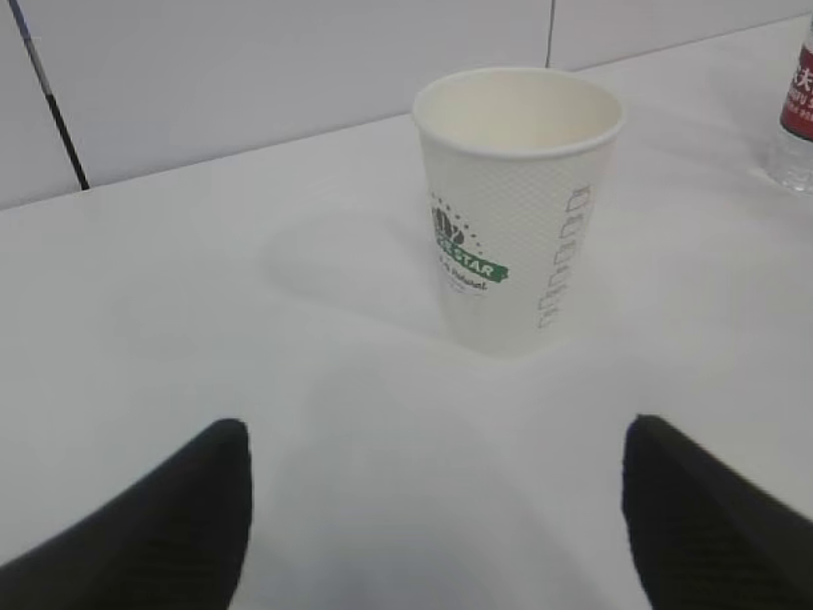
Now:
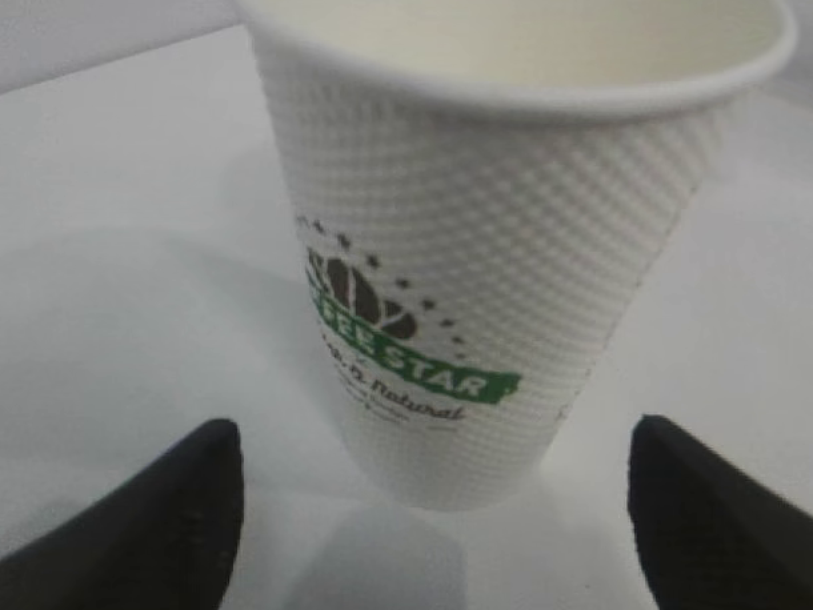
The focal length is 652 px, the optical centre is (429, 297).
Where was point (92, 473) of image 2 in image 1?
[289, 348]
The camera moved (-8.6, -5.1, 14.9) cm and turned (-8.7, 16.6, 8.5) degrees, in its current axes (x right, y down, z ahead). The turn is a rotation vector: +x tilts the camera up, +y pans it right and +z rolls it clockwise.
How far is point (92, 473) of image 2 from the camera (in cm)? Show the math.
Same point in image 1: (289, 348)
Lens distortion: small
Corrected for the turn = (289, 348) rotated by (8.7, -16.6, -8.5) degrees = (76, 286)
Disparity in y = 286 - 473 = -187 px
Pixels from centre = 286 - 297 = -11 px
Depth = (focal length * move down - pixels from centre * move ahead) / disparity = (652 * (-5.1) - (-11) * 14.9) / (-187) = (-3325.2 - (-163.9)) / (-187) = -3161.3 / (-187) = 16.9 cm
